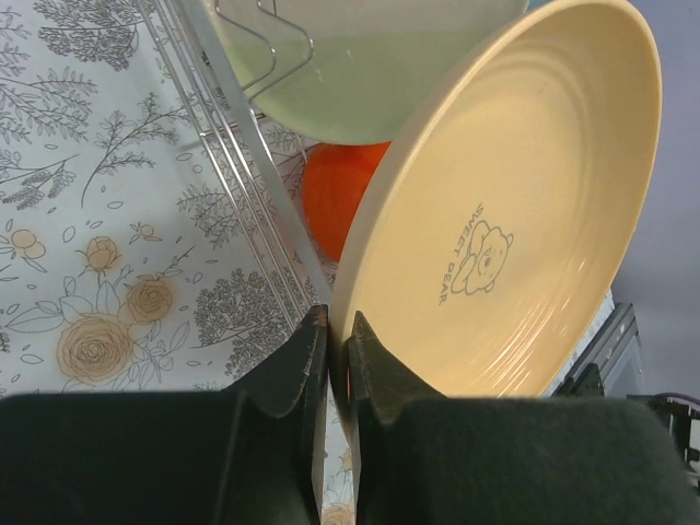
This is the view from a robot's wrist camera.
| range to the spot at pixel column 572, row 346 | 0.234 metres |
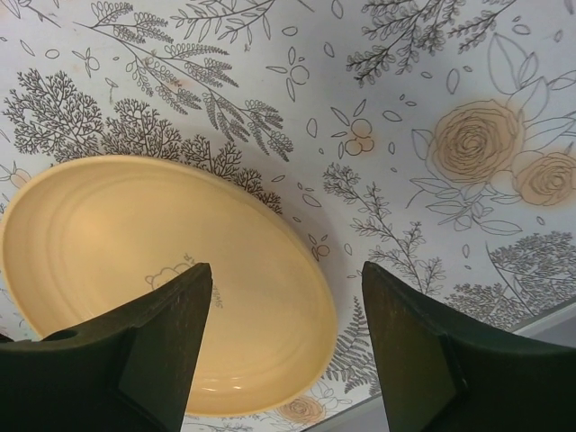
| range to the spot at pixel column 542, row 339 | 0.215 metres |
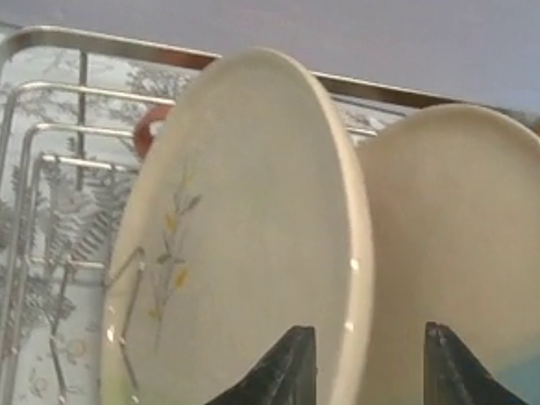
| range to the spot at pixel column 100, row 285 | 0.421 metres |
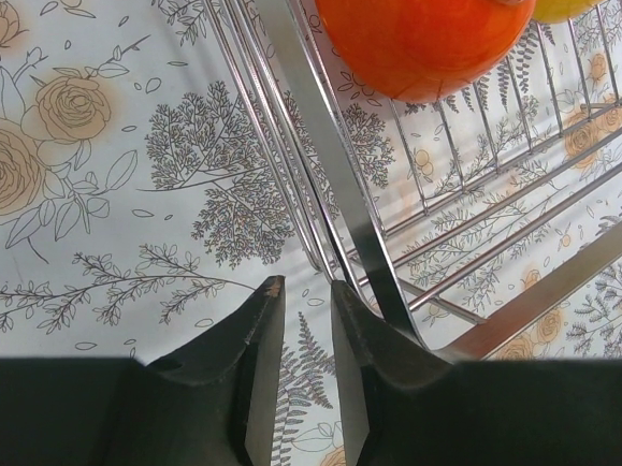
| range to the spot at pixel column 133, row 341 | 0.190 metres |
